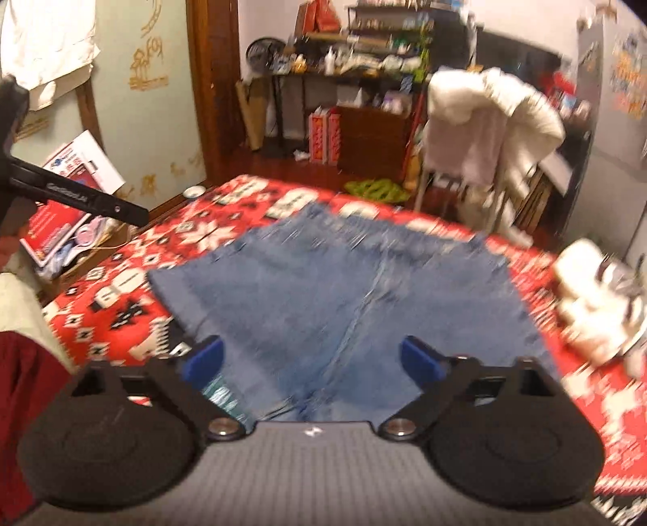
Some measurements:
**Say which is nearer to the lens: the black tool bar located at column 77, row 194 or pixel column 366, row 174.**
the black tool bar located at column 77, row 194

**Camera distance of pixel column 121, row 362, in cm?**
29.3 centimeters

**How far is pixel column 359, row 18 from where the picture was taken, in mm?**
1647 millimeters

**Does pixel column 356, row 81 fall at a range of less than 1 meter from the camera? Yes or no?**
no

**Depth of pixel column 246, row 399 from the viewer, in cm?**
26.4 centimeters

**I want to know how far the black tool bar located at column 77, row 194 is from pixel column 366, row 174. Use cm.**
201.2 centimeters

